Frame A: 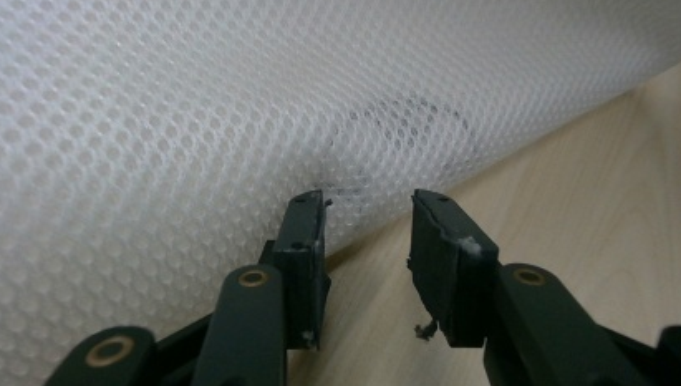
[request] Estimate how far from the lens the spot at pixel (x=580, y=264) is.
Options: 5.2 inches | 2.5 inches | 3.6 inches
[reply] 5.2 inches
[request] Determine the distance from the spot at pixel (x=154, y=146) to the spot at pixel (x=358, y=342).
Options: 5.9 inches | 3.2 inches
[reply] 3.2 inches
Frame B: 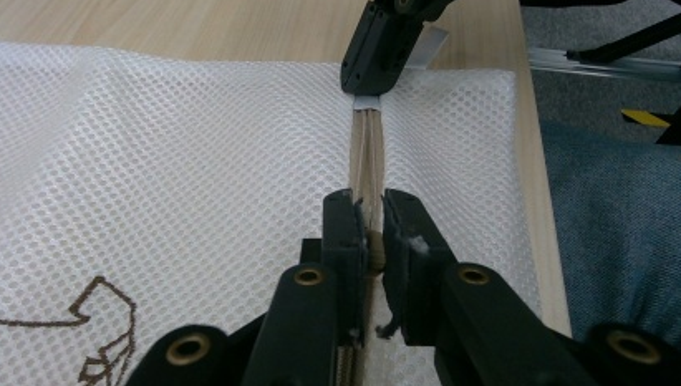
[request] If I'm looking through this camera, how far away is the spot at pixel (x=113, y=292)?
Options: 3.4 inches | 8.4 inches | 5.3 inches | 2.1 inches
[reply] 5.3 inches
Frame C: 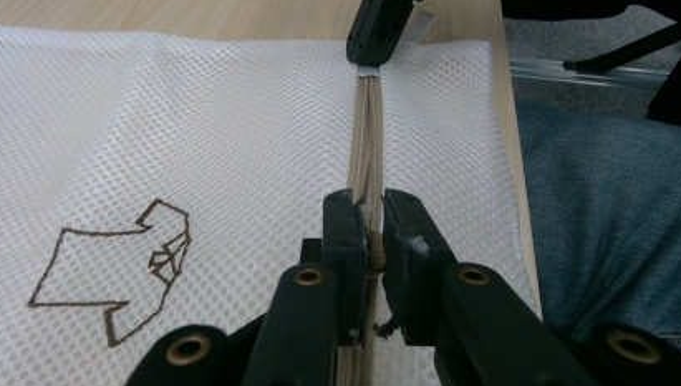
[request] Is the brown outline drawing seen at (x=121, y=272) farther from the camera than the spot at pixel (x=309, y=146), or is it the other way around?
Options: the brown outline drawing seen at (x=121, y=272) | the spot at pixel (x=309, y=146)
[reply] the spot at pixel (x=309, y=146)
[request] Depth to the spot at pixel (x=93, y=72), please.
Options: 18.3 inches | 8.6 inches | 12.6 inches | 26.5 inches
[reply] 8.6 inches
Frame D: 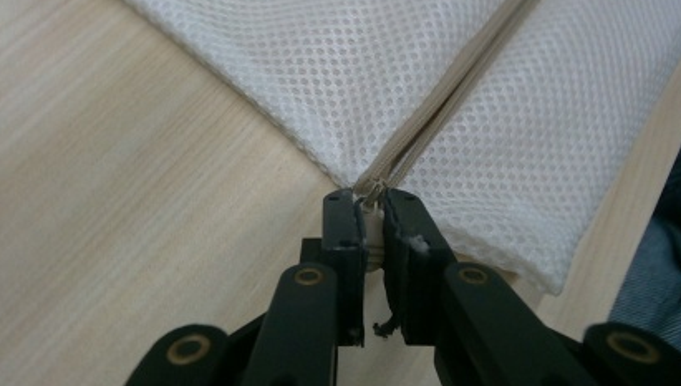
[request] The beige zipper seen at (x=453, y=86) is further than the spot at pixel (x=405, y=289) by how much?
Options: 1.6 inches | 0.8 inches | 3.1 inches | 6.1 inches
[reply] 3.1 inches
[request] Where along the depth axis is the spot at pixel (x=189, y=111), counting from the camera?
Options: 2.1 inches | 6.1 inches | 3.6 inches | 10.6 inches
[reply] 6.1 inches
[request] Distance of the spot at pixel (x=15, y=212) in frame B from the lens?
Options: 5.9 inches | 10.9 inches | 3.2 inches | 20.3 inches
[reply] 5.9 inches
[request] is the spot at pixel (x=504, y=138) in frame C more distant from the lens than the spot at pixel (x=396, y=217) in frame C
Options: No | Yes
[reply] Yes
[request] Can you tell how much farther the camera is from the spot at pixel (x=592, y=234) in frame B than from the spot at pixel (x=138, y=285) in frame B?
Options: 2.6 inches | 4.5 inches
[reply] 2.6 inches
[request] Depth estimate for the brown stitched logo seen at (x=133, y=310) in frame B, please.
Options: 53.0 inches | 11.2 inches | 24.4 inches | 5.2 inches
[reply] 5.2 inches
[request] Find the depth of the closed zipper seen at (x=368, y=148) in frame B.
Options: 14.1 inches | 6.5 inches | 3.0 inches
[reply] 6.5 inches
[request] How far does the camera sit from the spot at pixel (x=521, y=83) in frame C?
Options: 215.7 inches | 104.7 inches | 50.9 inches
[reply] 50.9 inches
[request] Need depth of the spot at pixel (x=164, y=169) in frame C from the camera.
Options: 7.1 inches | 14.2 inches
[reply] 7.1 inches
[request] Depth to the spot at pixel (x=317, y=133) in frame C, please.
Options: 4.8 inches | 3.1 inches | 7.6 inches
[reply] 7.6 inches
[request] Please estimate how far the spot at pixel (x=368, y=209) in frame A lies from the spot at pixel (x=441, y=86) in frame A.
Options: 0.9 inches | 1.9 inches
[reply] 1.9 inches
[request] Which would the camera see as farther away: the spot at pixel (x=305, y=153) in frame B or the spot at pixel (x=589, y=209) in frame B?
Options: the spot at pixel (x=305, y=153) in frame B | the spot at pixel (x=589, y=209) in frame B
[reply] the spot at pixel (x=589, y=209) in frame B
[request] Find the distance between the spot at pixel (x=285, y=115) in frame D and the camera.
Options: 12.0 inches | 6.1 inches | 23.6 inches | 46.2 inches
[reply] 6.1 inches
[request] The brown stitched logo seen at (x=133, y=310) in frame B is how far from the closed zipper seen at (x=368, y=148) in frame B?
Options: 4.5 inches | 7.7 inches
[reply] 4.5 inches
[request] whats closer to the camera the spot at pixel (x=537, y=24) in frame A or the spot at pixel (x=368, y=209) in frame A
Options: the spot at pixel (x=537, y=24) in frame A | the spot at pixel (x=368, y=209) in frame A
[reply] the spot at pixel (x=368, y=209) in frame A
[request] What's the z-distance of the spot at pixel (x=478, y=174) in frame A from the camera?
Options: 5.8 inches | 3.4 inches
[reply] 5.8 inches
